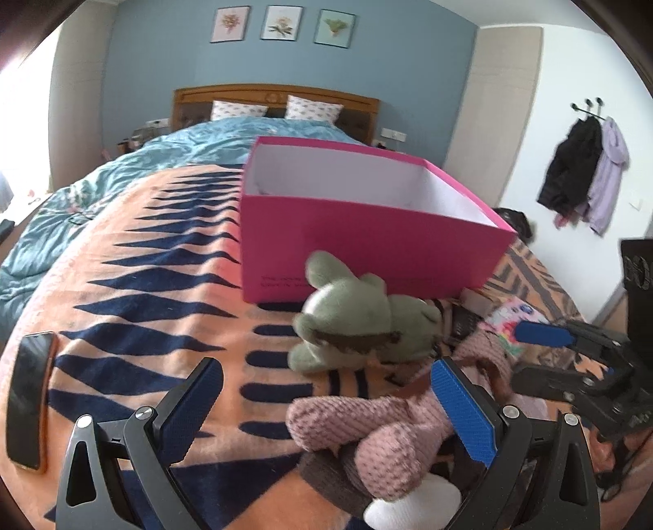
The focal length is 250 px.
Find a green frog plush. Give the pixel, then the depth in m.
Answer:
(359,322), 0.144 m

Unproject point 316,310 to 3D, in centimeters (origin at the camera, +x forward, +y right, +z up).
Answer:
(14.1, -0.7, -1.3)

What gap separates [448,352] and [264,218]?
19.2cm

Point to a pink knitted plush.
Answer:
(367, 428)

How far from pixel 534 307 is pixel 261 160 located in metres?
0.480

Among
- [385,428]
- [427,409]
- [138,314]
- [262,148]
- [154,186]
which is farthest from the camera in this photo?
[154,186]

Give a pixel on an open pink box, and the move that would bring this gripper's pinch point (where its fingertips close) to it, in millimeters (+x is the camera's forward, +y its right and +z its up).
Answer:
(367, 245), offset (64, 31, 68)

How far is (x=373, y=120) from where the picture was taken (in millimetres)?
1732

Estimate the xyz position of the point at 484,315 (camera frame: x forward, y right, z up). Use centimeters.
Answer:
(23.6, 17.0, -3.1)

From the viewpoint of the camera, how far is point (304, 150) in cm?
33.6

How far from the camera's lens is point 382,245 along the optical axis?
0.197 metres

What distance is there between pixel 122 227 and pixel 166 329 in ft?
0.753

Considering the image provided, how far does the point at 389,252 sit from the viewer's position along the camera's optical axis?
203mm

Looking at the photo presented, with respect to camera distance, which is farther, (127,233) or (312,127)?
(312,127)

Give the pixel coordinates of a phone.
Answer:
(29, 396)

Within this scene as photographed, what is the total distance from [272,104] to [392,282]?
2021 millimetres

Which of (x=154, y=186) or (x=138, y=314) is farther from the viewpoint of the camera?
(x=154, y=186)

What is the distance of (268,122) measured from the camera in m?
1.377

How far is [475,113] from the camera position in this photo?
1.541 m

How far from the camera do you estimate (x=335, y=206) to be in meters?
0.165

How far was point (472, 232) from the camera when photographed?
203mm
